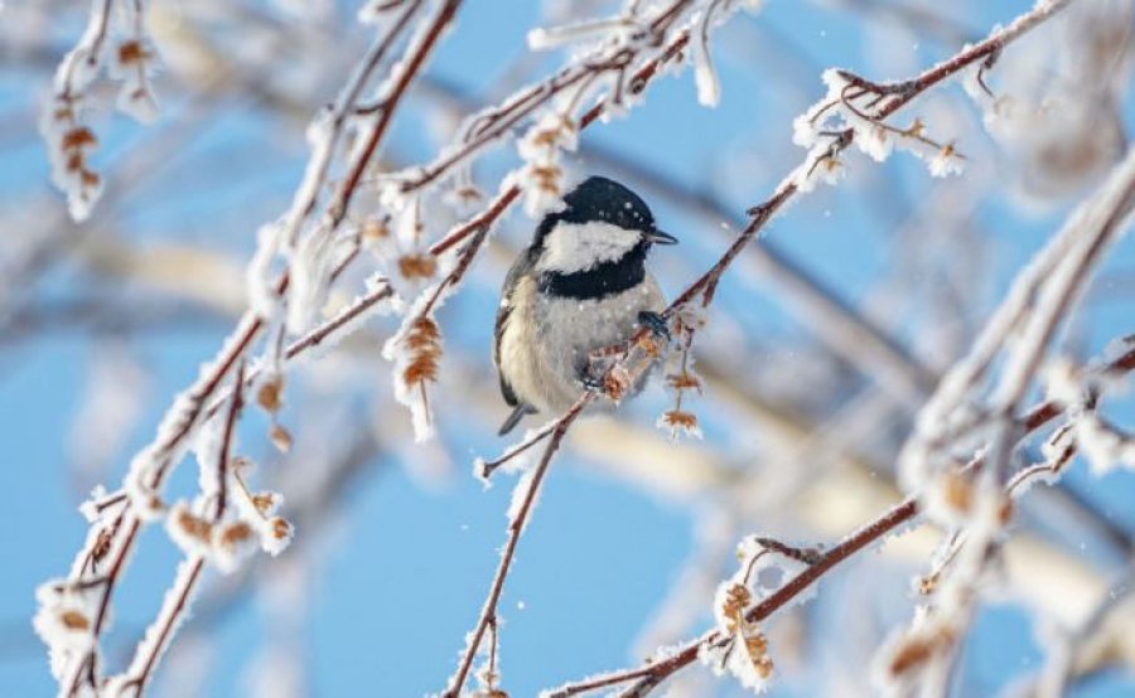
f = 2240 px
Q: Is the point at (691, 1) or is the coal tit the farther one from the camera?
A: The coal tit
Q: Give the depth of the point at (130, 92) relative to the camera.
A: Approximately 40.6 cm
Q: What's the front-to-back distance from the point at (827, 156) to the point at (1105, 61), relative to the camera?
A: Approximately 10.6 cm
